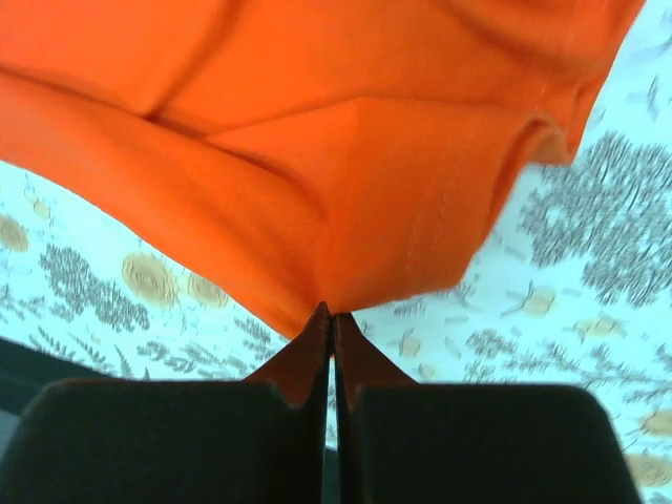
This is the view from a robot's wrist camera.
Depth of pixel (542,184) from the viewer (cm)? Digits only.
16.0

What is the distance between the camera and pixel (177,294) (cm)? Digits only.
25.2

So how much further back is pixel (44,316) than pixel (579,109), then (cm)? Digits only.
16.6

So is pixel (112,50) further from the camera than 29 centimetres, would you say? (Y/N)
N.

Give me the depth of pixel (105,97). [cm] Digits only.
18.5

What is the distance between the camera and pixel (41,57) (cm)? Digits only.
18.5

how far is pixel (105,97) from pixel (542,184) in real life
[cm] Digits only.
19.2

